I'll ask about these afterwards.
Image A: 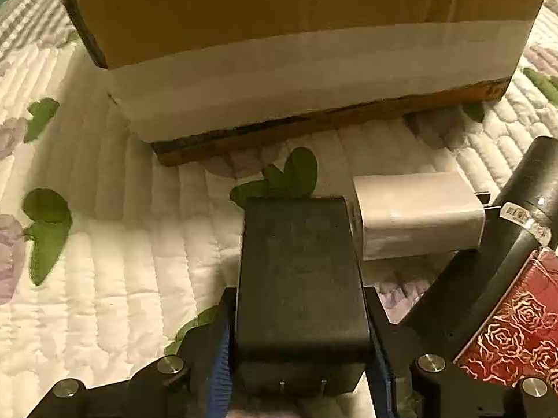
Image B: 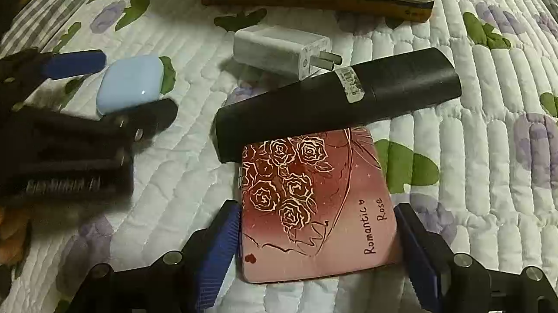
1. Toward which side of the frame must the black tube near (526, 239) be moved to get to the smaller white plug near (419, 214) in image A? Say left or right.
Left.
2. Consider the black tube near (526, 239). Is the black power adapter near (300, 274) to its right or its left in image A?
Left.
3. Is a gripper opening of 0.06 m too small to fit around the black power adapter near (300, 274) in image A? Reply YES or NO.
NO.
